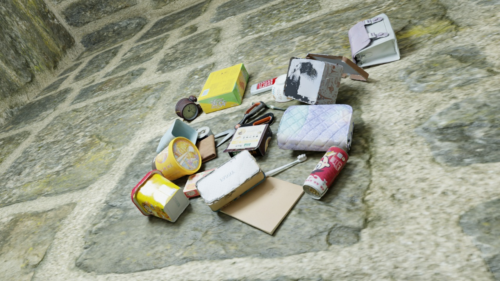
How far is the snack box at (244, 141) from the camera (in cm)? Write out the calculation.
Opposite edges: (223, 152), (268, 124)
Real size ≈ 15.9 cm
Size in pixels = √((268 - 223)² + (152 - 124)²) = 53 px
Focal length ≈ 360 px
Distance from the camera = focal length × real size / size in pixels = 360 × 15.9 / 53 = 108.0 cm
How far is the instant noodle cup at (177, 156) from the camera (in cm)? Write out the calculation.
Opposite edges: (163, 176), (195, 145)
Real size ≈ 13.6 cm
Size in pixels = √((195 - 163)² + (176 - 145)²) = 45 px
Distance from the camera = focal length × real size / size in pixels = 360 × 13.6 / 45 = 108.8 cm
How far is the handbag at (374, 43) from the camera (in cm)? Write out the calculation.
Opposite edges: (366, 19), (378, 64)
Real size ≈ 15.5 cm
Size in pixels = √((378 - 366)² + (64 - 19)²) = 47 px
Distance from the camera = focal length × real size / size in pixels = 360 × 15.5 / 47 = 118.7 cm
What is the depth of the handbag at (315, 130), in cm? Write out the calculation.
Opposite edges: (278, 128), (353, 127)
Real size ≈ 20.2 cm
Size in pixels = √((353 - 278)² + (128 - 127)²) = 75 px
Distance from the camera = focal length × real size / size in pixels = 360 × 20.2 / 75 = 97.0 cm
